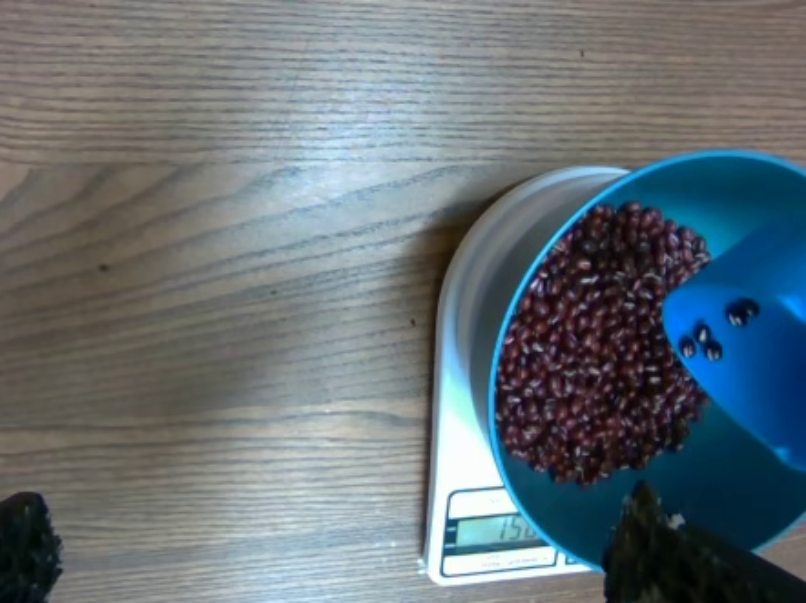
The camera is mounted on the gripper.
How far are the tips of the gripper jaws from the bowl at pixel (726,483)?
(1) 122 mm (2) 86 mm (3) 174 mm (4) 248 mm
4
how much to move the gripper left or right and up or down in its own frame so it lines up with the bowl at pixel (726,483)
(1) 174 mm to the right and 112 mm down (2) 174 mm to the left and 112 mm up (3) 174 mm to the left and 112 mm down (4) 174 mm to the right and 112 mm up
1
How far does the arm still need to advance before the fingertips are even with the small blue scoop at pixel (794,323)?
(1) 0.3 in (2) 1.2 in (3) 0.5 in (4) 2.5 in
4
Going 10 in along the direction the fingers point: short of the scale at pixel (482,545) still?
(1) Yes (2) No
2
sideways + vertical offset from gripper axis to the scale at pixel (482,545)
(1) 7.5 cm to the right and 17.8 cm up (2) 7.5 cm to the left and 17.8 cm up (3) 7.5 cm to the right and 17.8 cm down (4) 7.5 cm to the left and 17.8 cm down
3
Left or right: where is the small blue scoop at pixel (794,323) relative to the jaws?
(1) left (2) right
2
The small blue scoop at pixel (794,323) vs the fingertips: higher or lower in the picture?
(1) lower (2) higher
2
